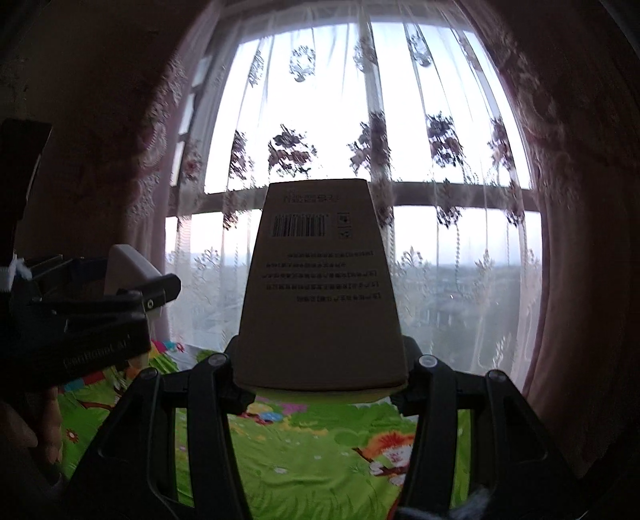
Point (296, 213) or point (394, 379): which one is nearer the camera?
point (394, 379)
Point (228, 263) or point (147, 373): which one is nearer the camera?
point (147, 373)
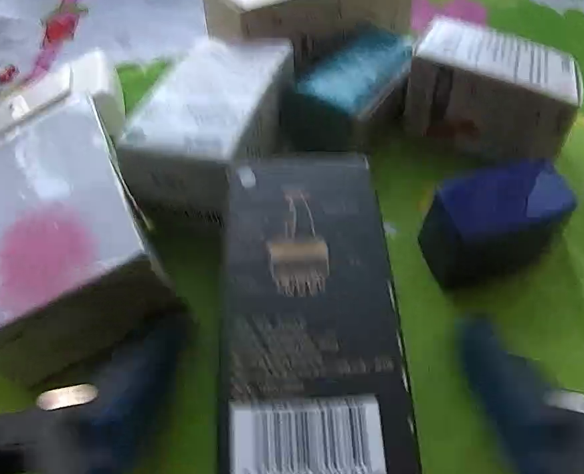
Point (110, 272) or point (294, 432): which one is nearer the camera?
point (294, 432)
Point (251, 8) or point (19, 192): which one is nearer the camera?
point (19, 192)
